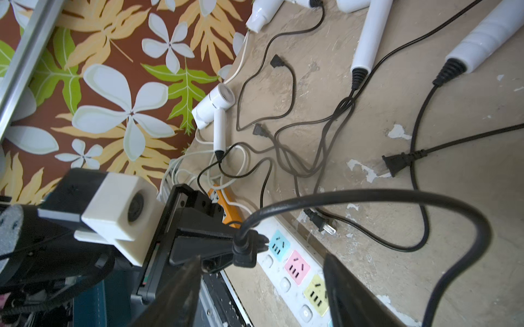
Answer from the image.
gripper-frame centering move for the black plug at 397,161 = right 7.1 inches and down 0.8 inches
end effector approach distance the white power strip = 4.9 inches
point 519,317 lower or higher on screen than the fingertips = lower
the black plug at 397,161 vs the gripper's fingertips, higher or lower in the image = higher
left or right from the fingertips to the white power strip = right
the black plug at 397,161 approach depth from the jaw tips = 6.2 inches
